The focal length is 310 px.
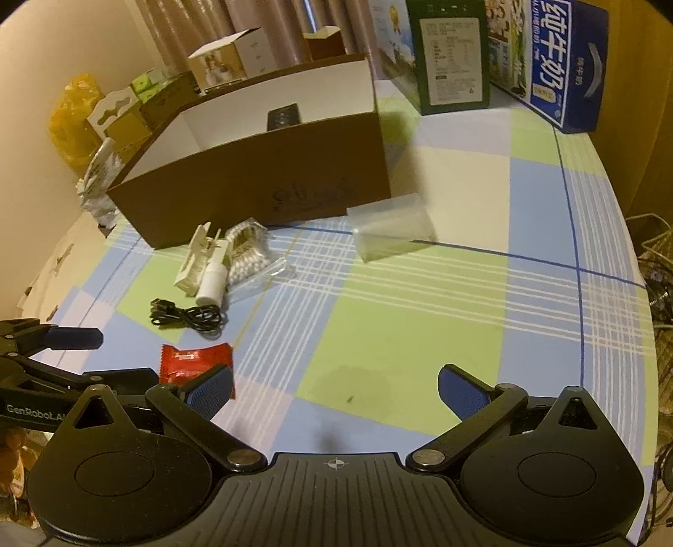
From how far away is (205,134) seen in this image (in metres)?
0.496

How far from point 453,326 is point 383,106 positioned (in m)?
0.434

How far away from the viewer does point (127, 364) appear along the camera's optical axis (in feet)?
0.971

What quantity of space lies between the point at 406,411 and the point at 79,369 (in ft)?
1.347

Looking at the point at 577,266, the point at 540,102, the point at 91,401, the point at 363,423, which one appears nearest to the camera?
the point at 91,401

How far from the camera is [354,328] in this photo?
26.5cm

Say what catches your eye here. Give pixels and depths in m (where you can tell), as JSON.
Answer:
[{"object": "red snack packet", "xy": [194, 361], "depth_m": 0.247}, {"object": "blue milk carton", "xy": [564, 63]}, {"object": "black cable", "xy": [187, 316]}, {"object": "clear plastic container", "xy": [390, 227]}, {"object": "small white bottle", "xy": [211, 284], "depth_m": 0.302}, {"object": "green box", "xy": [452, 58], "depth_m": 0.355}]

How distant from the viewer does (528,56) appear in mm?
333

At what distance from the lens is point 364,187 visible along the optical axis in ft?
1.015

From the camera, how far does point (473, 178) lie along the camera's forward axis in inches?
13.18

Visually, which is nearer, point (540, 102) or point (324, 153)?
point (324, 153)

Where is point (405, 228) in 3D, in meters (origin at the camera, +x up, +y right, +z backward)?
(0.061, 0.067, -0.295)

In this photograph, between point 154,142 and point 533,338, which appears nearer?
point 533,338

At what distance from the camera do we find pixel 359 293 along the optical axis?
0.285 m

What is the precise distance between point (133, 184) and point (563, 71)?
0.601 meters

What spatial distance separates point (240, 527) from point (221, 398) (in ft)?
0.270

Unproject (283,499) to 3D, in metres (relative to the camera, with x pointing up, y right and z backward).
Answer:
(-0.036, -0.009, -0.045)

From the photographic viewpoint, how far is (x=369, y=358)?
0.246 meters
